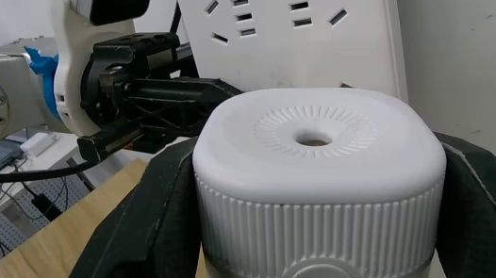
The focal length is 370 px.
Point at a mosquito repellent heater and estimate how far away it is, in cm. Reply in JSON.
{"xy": [320, 195], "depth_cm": 6.6}
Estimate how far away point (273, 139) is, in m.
0.085
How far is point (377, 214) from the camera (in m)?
0.067
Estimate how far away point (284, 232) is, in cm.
6.8
